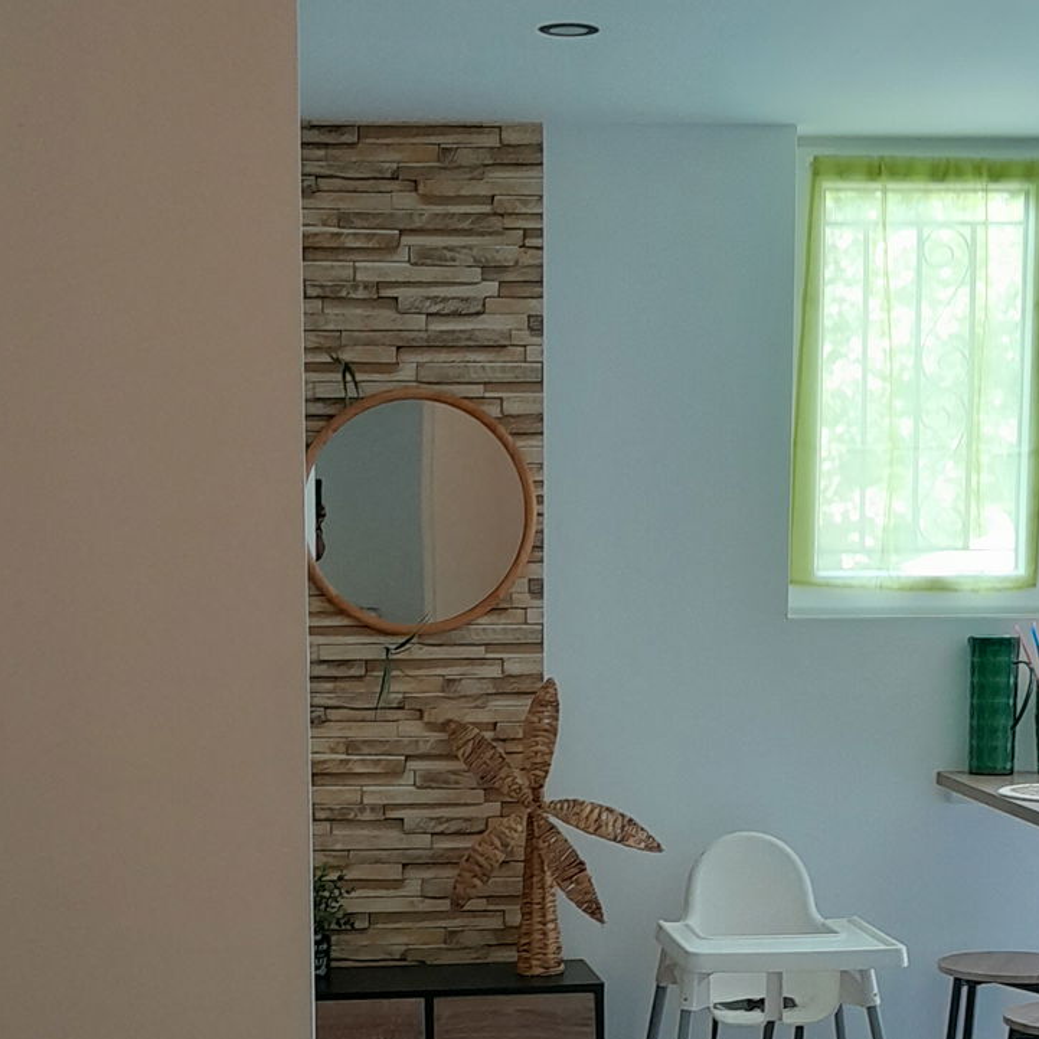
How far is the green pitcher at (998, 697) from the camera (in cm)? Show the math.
Edge pixels: (999, 636), (998, 775)
Physical span ≈ 28.9 cm
Span in pixels = √((999 − 998)² + (775 − 636)²) = 139 px
Focal length ≈ 2310 px
Distance = focal length × physical span / span in pixels = 2310 × 28.9 / 139 = 480.3 cm
